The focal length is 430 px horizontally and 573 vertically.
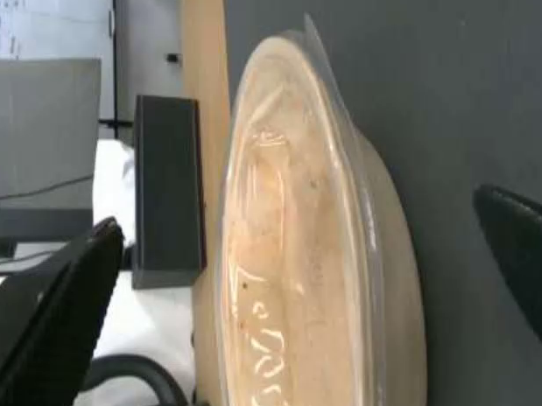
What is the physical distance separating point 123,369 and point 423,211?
1.593 feet

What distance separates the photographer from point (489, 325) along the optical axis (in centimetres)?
16.7

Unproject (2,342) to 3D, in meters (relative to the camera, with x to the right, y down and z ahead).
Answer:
(-0.050, 0.019, 0.078)

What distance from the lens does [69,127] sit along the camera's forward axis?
1.670 meters

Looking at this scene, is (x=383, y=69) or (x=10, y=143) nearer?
(x=383, y=69)

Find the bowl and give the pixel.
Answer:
(312, 269)

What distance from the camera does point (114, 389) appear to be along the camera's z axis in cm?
58.8

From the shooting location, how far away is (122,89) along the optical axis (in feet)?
9.545

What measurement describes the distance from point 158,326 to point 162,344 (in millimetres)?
21

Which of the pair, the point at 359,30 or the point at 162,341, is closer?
the point at 359,30

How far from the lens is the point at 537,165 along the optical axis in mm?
148

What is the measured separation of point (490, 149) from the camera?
0.165 m

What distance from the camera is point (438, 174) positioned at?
191mm

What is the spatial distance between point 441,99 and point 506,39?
3.4cm

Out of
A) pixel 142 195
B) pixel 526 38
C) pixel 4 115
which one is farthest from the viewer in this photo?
pixel 4 115

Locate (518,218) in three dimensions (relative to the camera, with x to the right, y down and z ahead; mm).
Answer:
(59, 3, 103)

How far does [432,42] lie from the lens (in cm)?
19.2

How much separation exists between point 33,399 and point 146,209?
1.630ft
